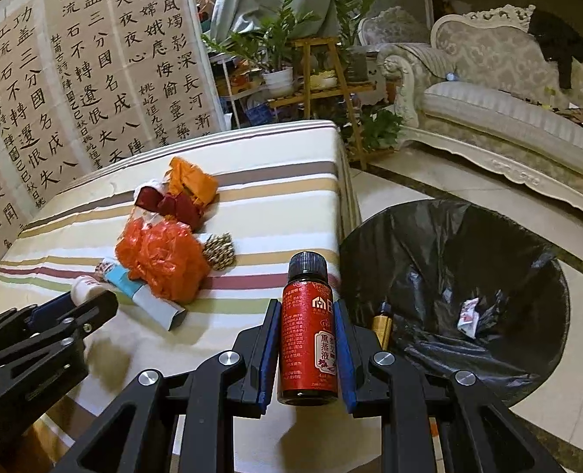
### distance camera the spot at (326, 14)
[centimeters] Return JSON.
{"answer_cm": 124.9}

### How far is the spot at (355, 135) from where the picture was taken? [centimeters] Return JSON.
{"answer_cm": 139.2}

### Which sits closer to the camera, the spot at (412, 335) or the spot at (513, 209), in this frame? Return JSON.
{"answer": "spot at (412, 335)"}

### closer to camera: the spot at (157, 365) or the spot at (261, 270)? Return JSON.
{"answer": "spot at (157, 365)"}

